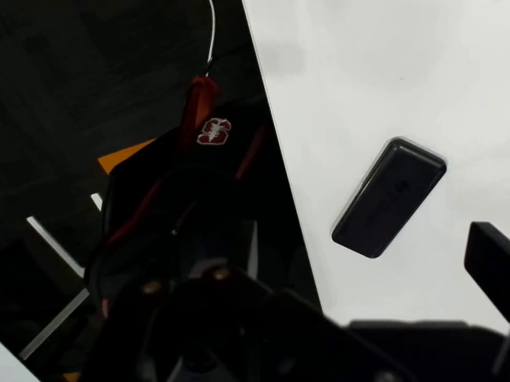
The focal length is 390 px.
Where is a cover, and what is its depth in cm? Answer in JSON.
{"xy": [383, 206], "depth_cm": 56.3}
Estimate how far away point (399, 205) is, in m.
0.556
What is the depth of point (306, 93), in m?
0.514
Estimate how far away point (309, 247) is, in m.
0.645
